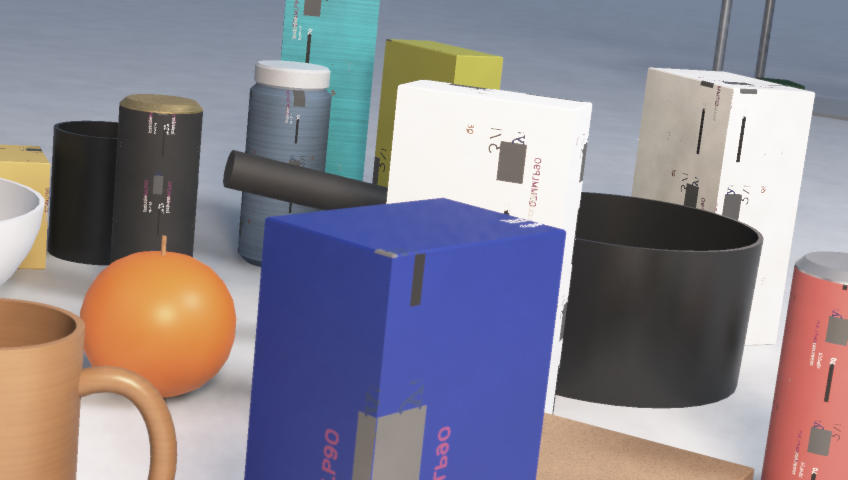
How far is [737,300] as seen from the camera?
2.951 ft

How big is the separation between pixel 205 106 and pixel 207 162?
0.399 meters

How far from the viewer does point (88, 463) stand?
0.716 m

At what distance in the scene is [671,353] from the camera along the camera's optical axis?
34.64 inches

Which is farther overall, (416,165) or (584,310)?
(584,310)

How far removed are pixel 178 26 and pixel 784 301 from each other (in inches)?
77.12

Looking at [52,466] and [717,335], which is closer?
[52,466]

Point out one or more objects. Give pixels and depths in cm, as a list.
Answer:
- can [156, 174]: 95.8 cm

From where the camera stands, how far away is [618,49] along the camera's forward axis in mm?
3481

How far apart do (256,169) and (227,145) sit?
0.791m

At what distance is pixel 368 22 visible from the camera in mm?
1154

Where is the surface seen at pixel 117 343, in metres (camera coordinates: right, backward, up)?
(-0.157, -0.780, -0.053)

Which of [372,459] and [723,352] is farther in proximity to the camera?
[723,352]

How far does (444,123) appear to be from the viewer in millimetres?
766

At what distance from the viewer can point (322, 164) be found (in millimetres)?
1119

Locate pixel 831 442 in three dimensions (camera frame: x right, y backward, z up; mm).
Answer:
(182, -677, -90)

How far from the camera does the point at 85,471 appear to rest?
706mm

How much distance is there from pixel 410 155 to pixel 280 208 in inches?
13.63
